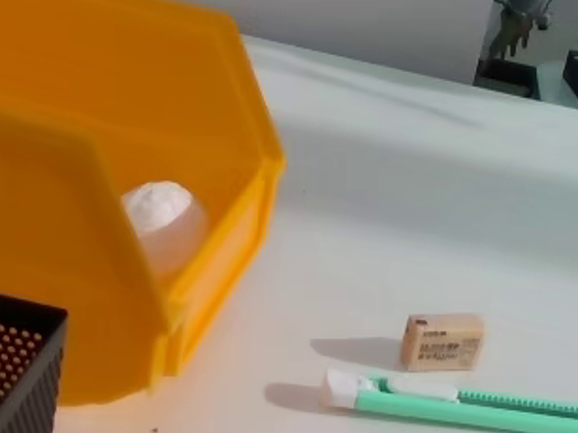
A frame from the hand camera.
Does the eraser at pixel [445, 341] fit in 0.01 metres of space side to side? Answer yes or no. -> No
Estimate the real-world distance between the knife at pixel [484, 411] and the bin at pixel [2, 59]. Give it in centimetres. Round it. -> Close to 25 centimetres.
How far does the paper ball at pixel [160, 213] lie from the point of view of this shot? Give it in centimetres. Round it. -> It's 47 centimetres away.
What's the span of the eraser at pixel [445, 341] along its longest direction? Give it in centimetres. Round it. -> I'd put the eraser at pixel [445, 341] at 3 centimetres.
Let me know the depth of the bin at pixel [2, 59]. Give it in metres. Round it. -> Roughly 0.50 metres from the viewpoint.
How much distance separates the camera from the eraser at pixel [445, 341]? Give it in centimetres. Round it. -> It's 48 centimetres away.
